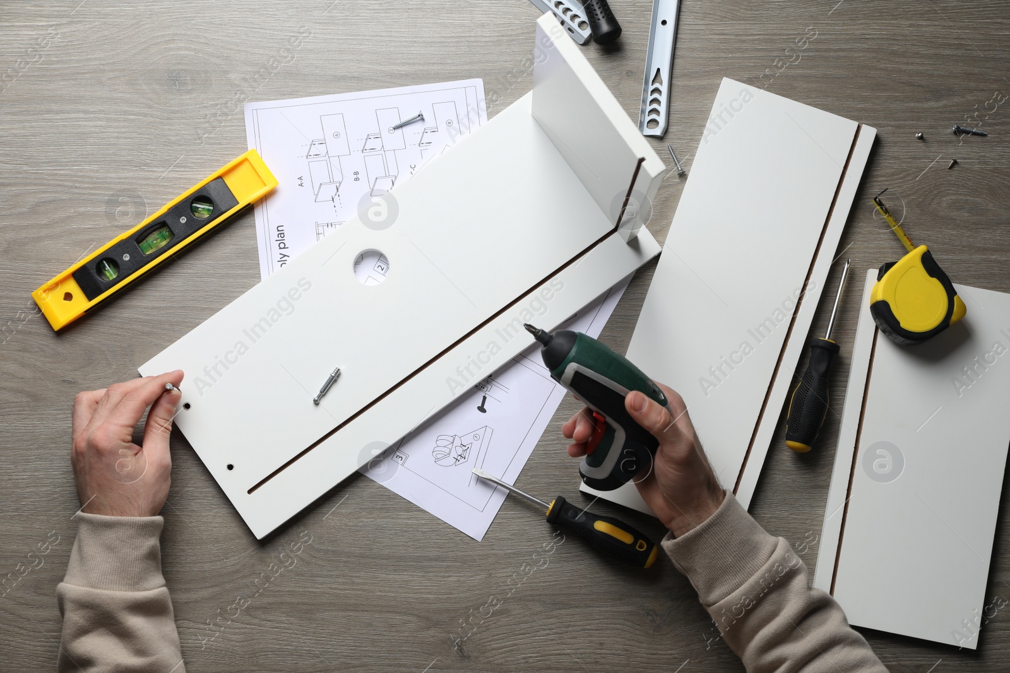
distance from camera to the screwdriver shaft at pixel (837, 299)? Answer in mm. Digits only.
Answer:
689
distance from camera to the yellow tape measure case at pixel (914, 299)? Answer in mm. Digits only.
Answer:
673
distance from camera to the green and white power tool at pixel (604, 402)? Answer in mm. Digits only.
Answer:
590
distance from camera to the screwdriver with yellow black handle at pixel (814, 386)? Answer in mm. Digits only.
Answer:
666
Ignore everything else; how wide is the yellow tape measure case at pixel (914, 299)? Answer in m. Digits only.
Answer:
0.077
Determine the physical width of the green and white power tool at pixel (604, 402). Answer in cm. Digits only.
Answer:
5.1
